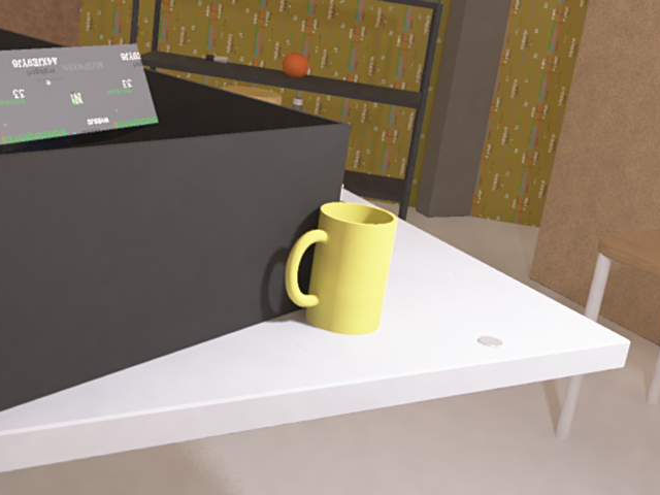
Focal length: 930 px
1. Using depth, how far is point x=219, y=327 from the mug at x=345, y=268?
Close to 11.8 centimetres.
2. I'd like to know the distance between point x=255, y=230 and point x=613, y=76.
Around 226.9 centimetres, point to point.
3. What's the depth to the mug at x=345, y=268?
I'd say 78.9 centimetres.
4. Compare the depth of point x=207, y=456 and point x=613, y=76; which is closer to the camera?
Point x=207, y=456 is the nearer one.
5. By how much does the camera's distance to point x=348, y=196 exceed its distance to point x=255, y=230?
About 50.9 centimetres.
